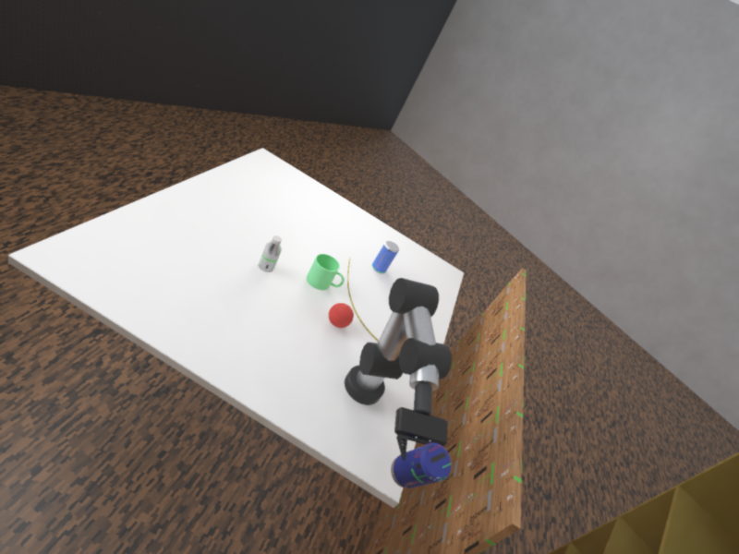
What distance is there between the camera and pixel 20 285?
5.902 feet

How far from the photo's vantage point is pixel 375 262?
5.477 ft

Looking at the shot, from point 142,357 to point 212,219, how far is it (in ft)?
2.468

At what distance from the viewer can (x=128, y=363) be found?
5.775ft

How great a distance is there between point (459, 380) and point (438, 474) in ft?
3.287

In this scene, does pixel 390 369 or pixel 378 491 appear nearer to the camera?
pixel 378 491

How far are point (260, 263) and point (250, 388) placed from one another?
1.513 ft

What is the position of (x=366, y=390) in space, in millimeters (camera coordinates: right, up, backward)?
(-9, -309, -1175)

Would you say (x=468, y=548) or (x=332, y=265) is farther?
(x=332, y=265)

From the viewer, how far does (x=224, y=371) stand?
1.065 m

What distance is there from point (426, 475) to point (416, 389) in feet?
0.666

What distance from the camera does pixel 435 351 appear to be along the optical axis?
1.012m

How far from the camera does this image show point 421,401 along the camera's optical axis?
961mm

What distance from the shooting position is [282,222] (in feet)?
5.410

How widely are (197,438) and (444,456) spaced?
117.7 centimetres

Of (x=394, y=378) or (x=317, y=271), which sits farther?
(x=317, y=271)

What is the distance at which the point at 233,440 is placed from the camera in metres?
1.717

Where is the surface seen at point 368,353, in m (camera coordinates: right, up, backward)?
(-0.004, -0.200, -1.130)

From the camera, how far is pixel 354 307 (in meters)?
1.458

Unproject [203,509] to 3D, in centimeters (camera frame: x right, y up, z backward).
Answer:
(-57.7, -80.8, -149.6)

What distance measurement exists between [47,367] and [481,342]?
66.82 inches
